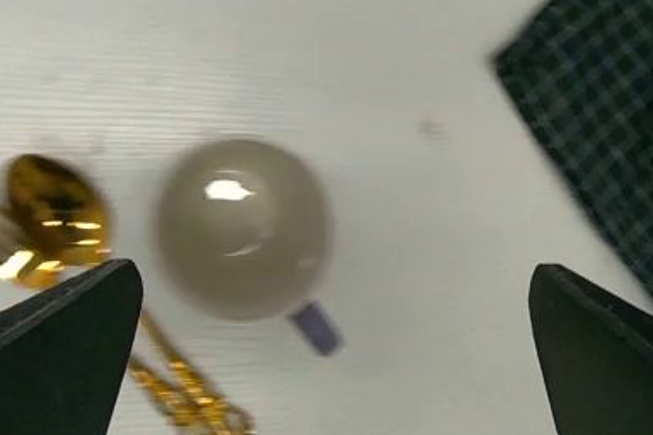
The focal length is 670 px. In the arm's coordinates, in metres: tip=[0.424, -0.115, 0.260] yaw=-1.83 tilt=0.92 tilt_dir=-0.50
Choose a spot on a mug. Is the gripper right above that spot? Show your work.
Mug: pixel (242, 229)
Spot straight below the gripper: (240, 236)
Offset right in the picture ≈ 0.001 m
Offset up in the picture ≈ 0.002 m
Picture right, in the arm's axes = (cos(yaw), sin(yaw)) = (cos(-1.83), sin(-1.83)) = (-0.256, -0.967)
Picture up, in the arm's axes = (-sin(yaw), cos(yaw)) = (0.967, -0.256)
Move = offset right * picture right + offset up * picture up = 0.001 * (-0.256, -0.967) + 0.002 * (0.967, -0.256) = (0.002, -0.001) m
New position = tip + move = (0.424, -0.115) + (0.002, -0.001) = (0.426, -0.116) m
Length of the move = sqrt(0.002^2 + (-0.001)^2) = 0.002 m
Lined up (within 0.02 m)? 0.002 < 0.02, so yes
